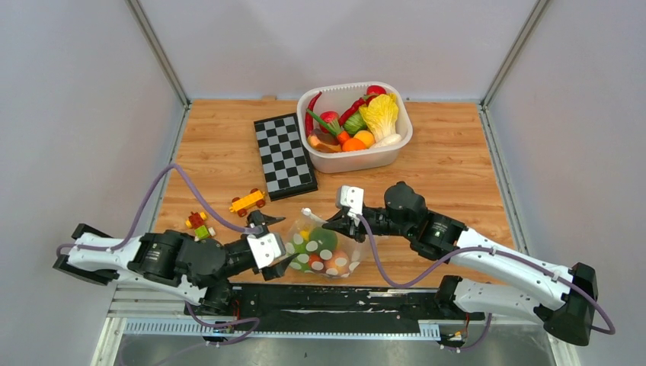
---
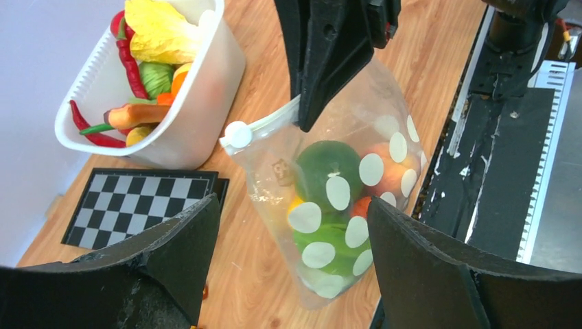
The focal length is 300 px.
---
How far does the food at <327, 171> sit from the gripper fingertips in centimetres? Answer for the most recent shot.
Around 10 cm, I'd say.

